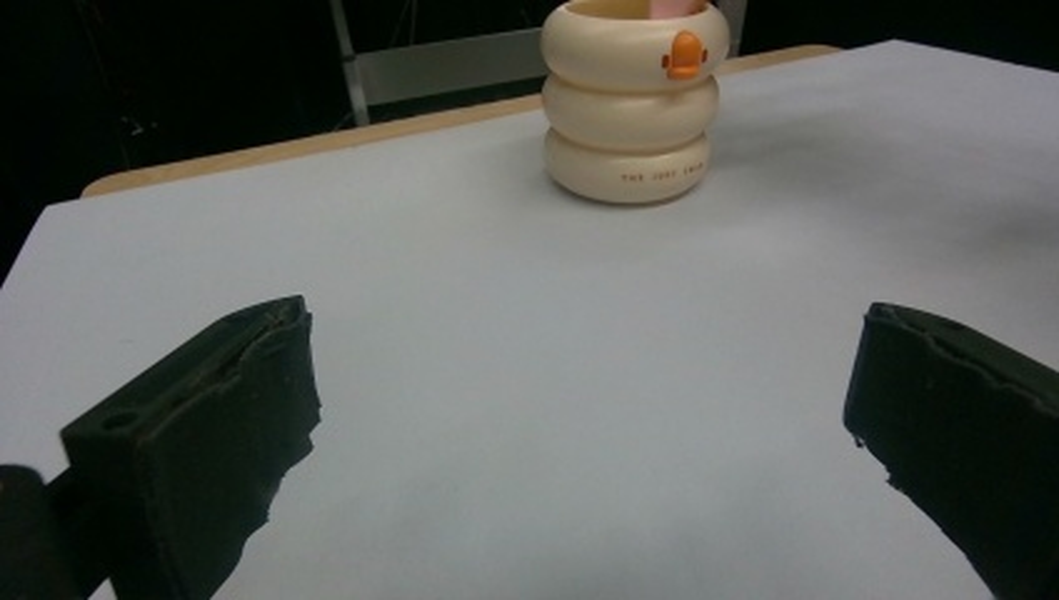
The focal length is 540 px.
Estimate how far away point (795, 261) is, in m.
0.270
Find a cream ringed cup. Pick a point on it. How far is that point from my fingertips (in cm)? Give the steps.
Where the fingertips would meet: at (575, 336), depth ≈ 11.4 cm
Cream ringed cup: at (635, 106), depth ≈ 28.1 cm
Ahead = object depth − fingertip depth = 28.1 − 11.4 = 16.7 cm
Right of the fingertips ≈ 4.5 cm
Down from the fingertips ≈ -10.8 cm
Distance = √(ahead² + right² + down²) = √(16.7² + 4.5² + (-10.8)²) = 20.4 cm
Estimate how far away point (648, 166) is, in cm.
30.1
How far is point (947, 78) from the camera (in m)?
0.481
